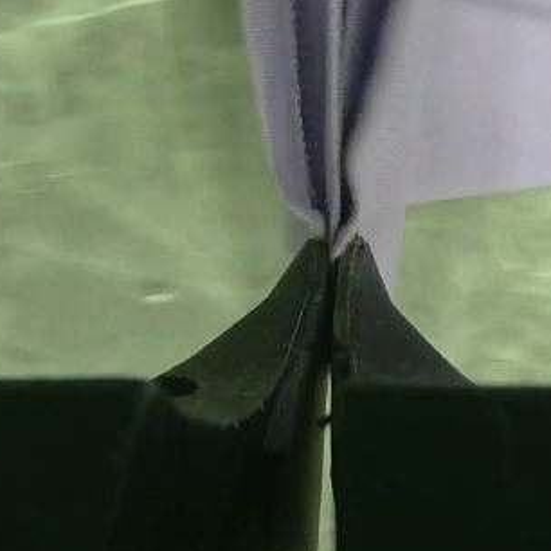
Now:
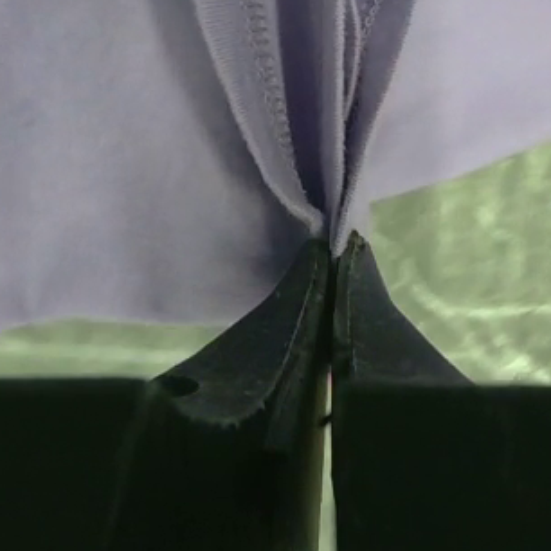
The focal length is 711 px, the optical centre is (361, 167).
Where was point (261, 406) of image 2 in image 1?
on the gripper
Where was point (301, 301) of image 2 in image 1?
on the gripper
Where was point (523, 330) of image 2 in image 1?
out of view
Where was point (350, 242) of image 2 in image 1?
on the gripper
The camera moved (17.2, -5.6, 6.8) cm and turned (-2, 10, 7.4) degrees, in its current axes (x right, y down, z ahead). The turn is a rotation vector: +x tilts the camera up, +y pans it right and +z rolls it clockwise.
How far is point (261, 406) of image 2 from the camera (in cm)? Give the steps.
Match in image 1: it moves with the camera, so can't triangulate
Depth by eye ~ 6.7 cm
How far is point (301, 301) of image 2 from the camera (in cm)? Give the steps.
Match in image 1: it moves with the camera, so can't triangulate
Depth by eye ~ 10.7 cm
